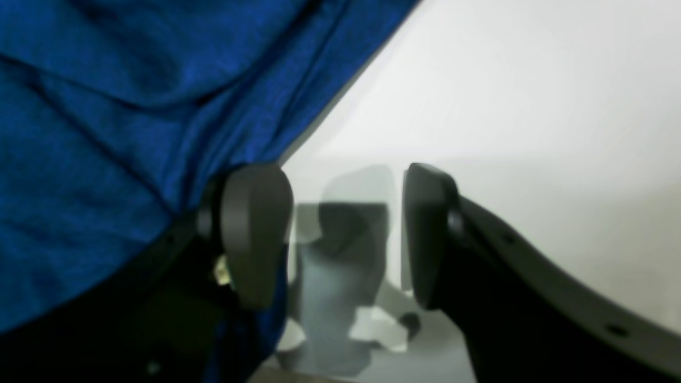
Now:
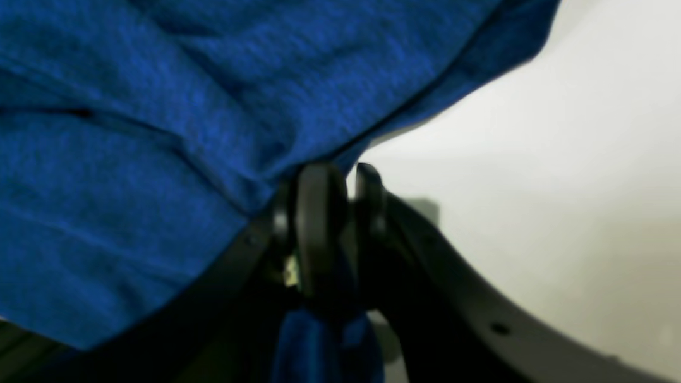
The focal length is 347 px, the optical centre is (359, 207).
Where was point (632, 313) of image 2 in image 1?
hidden
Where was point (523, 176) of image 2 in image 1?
[380, 131]
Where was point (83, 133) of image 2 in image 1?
out of view
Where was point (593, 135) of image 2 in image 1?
[437, 94]
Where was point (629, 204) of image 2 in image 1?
[473, 158]
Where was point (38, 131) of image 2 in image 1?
out of view
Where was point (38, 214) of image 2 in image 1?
out of view
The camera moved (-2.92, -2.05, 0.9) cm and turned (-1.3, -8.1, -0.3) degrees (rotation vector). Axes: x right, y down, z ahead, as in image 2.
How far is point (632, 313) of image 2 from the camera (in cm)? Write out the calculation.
In image 1: hidden, so can't triangulate
Depth by eye ≈ 12.8 cm
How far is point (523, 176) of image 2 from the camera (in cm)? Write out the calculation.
In image 1: (380, 131)
Lens distortion: small
With the camera's turn undone = (380, 131) rotated by (1.3, 8.1, 0.3) degrees = (431, 121)
Disparity in x = 431 − 523 = -92 px
Pixels from centre = 431 − 359 = 72 px
Depth = (focal length × move right − pixels from centre × move ahead) / disparity = (347 × (-2.92) − 72 × 0.9) / (-92) = (-1013.24 − 64.8) / (-92) = -1078.04 / (-92) = 11.7 cm
